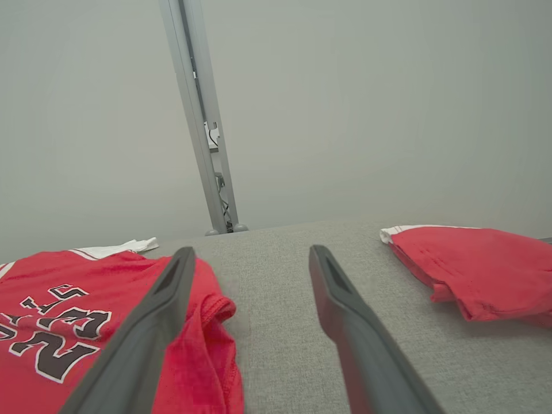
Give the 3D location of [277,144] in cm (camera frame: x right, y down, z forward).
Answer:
(0.3, -14.3, 65.8)

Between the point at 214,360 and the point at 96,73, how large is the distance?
2.018 feet

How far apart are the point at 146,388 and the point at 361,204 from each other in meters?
0.713

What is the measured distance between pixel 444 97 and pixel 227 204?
542 mm

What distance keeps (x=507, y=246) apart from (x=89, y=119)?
0.731 metres

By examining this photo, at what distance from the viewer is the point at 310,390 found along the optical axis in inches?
7.55

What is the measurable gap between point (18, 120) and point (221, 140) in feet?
1.465

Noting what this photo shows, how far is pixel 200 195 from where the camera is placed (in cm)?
68.6

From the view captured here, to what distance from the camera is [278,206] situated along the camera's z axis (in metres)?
0.724

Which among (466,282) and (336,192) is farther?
(336,192)

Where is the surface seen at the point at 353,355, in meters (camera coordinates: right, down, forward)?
(0.018, 0.035, 0.069)

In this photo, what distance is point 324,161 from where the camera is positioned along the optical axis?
2.232ft

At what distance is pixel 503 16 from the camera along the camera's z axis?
22.95 inches

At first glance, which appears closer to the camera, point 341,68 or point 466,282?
point 466,282

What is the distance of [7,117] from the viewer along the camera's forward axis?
21.61 inches

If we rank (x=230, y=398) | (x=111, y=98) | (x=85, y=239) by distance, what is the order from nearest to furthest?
(x=230, y=398)
(x=111, y=98)
(x=85, y=239)

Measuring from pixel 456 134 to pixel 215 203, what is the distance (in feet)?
1.891

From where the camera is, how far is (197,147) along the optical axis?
2.103ft

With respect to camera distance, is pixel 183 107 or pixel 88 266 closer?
pixel 88 266

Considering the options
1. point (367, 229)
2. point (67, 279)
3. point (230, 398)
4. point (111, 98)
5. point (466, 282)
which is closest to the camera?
point (230, 398)

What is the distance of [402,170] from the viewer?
2.288 feet

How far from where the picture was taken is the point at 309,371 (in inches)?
8.02

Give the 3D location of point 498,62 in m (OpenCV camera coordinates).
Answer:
(0.462, -0.301, 0.616)
